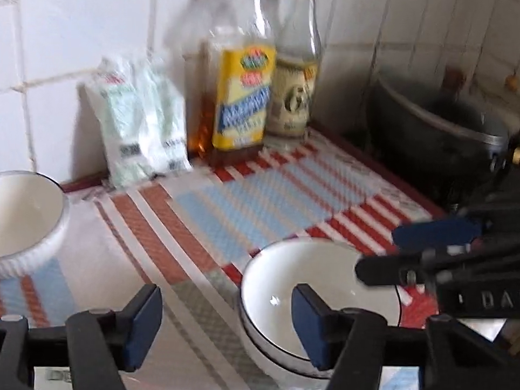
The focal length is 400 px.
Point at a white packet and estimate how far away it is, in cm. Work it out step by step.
Location: (138, 108)
Opposite edges: (125, 58), (156, 174)
Apparent span = √((156 − 125)² + (174 − 58)²) = 120 px
True span ≈ 14.0 cm
Depth = focal length × true span / apparent span = 400 × 14.0 / 120 = 46.7 cm
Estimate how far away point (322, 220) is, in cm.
47.0
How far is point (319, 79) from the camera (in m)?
0.643
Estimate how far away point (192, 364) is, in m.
0.306
